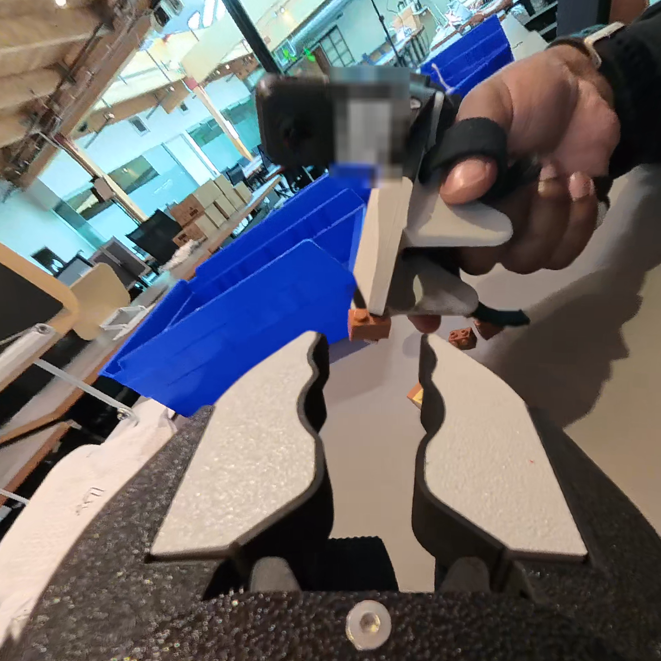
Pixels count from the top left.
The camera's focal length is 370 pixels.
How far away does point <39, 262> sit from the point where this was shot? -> 213.3 inches.
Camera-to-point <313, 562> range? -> 7.5 inches.
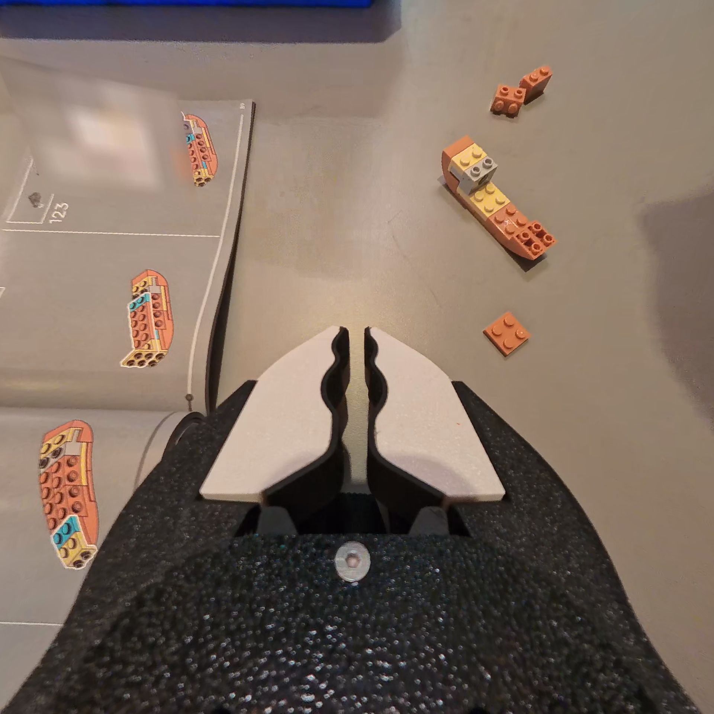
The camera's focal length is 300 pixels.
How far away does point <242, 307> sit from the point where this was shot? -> 6.0 inches.
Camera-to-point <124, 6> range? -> 7.9 inches.
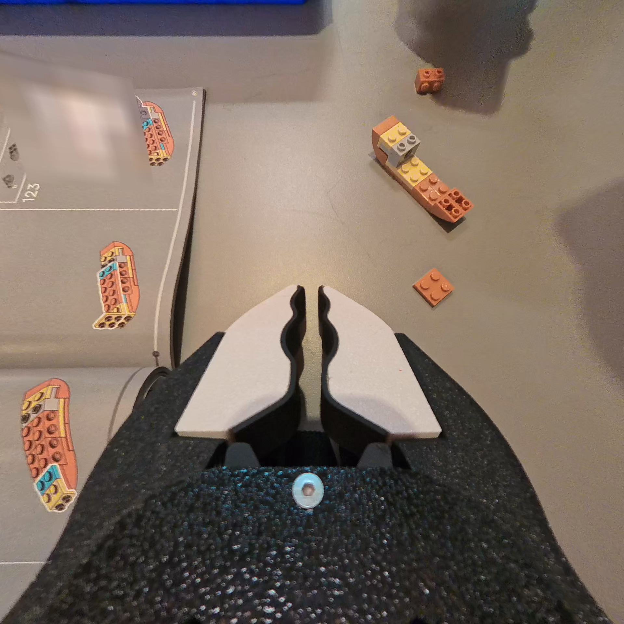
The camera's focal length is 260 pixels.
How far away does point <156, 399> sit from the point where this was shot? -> 2.7 inches.
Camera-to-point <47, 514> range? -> 3.8 inches.
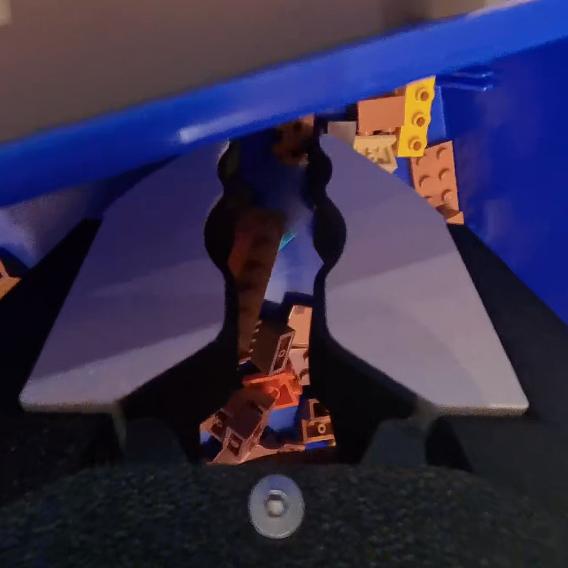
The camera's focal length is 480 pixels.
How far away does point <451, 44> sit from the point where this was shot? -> 1.7 inches.
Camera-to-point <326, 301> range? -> 3.2 inches.
